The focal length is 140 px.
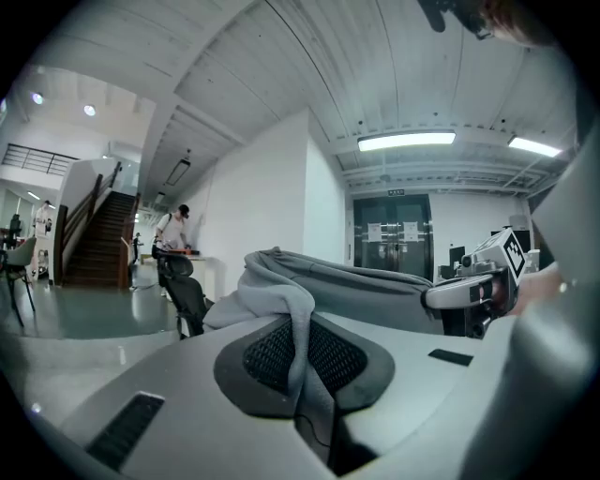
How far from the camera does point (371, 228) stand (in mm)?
3289

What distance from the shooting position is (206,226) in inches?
85.33

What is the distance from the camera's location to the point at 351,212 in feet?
11.090

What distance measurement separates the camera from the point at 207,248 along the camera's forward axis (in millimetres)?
2053

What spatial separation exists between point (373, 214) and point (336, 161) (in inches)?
70.33

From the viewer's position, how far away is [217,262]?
1.838 metres

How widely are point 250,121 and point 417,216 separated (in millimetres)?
3804

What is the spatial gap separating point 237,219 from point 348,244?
2.457 m

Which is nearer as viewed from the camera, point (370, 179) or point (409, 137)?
point (409, 137)

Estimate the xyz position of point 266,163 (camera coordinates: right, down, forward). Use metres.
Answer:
(-0.378, -0.937, 1.549)

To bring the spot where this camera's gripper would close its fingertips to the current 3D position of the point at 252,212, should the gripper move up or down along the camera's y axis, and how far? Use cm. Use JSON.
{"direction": "up", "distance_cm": 38.9}

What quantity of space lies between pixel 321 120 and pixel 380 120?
78.6 centimetres

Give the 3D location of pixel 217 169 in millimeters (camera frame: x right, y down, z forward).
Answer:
(-1494, -1354, 2267)

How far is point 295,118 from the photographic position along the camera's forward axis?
1420mm

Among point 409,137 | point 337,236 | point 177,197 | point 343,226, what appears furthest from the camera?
point 177,197

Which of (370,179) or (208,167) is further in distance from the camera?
(370,179)

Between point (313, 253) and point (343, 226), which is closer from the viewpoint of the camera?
point (313, 253)

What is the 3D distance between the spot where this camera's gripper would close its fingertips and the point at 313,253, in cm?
122.6

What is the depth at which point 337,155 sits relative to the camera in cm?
225.0

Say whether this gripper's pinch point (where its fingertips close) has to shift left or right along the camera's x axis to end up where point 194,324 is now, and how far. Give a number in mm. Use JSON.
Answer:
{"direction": "left", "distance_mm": 826}

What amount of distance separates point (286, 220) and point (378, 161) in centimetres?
228.1

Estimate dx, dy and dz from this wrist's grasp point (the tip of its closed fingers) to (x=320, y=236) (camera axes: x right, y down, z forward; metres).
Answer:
(0.220, -0.106, 1.361)

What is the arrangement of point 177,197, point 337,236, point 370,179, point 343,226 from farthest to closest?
point 177,197 > point 370,179 > point 343,226 > point 337,236

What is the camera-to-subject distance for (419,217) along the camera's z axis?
8.855 ft

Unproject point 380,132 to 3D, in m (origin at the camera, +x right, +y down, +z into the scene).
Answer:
(1.173, -1.570, 1.570)

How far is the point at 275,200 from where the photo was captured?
1393 millimetres

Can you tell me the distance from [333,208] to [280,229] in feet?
3.049
